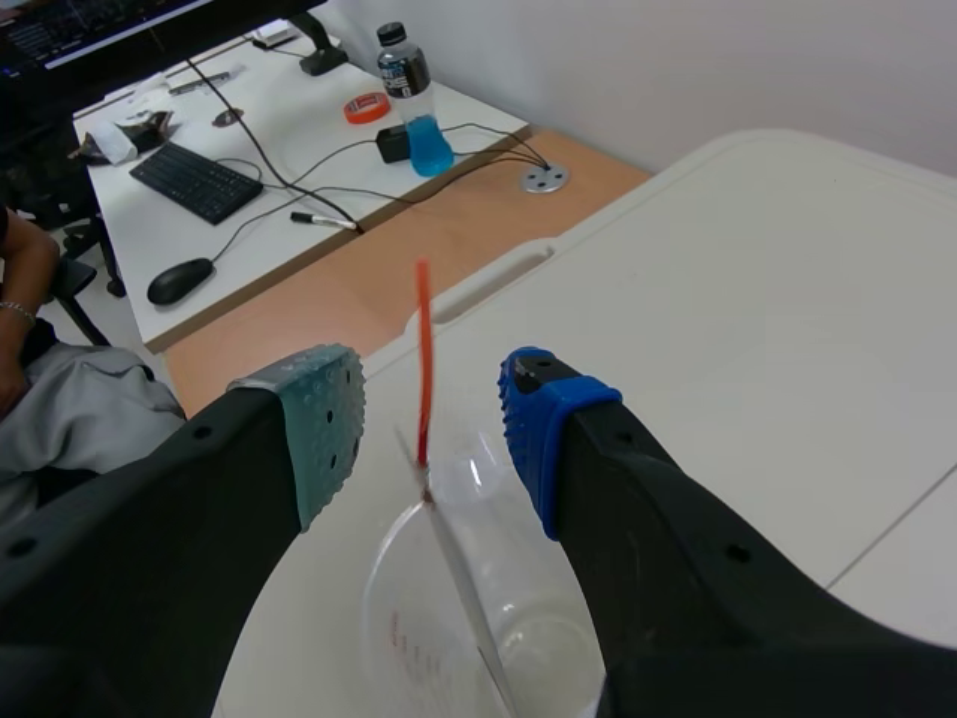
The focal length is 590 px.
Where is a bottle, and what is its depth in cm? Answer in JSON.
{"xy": [404, 68], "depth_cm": 83.2}
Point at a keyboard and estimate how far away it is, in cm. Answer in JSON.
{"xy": [201, 186], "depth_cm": 109.4}
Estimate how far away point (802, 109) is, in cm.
59.4
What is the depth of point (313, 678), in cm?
27.2
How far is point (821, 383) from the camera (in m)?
0.314
